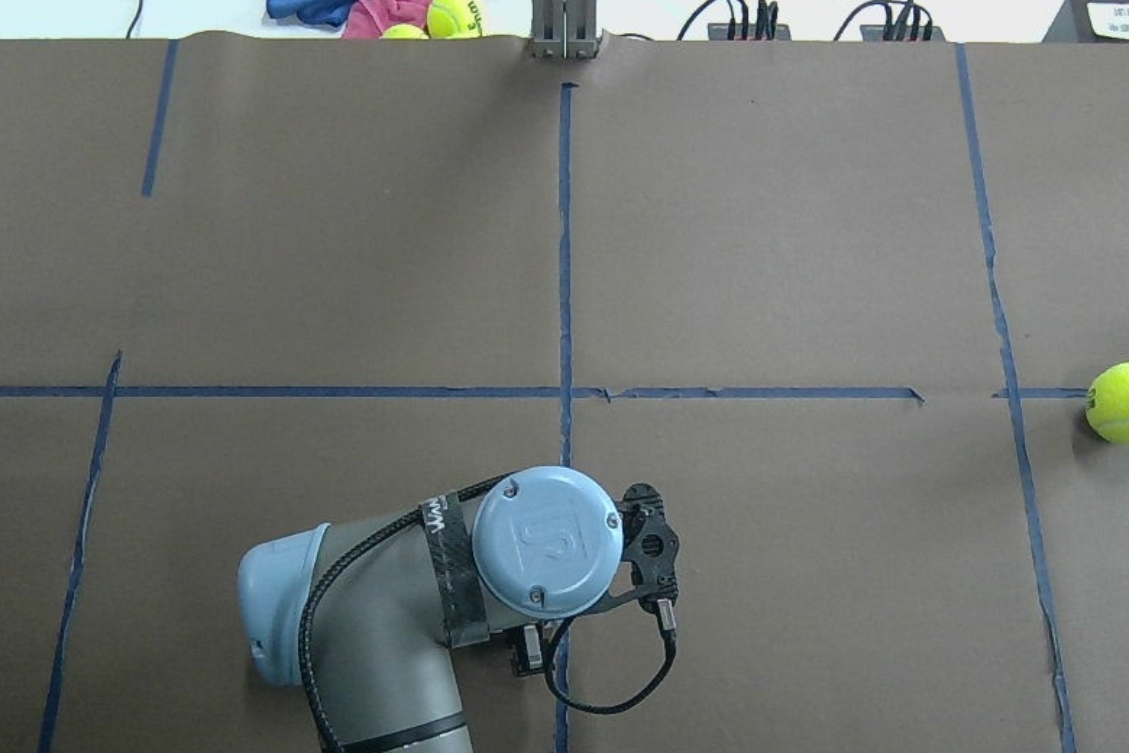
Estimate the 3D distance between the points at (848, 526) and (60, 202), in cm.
79.8
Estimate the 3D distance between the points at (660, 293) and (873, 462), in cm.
24.8
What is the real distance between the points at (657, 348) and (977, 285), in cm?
30.5
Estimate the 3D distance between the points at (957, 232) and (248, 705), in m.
0.768
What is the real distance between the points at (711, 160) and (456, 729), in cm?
68.0
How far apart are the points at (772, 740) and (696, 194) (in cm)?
52.0
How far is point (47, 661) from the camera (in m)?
0.813
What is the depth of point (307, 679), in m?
0.513
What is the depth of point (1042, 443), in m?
0.885
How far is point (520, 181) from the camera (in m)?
0.979
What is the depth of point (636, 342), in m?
0.920
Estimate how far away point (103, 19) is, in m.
1.178
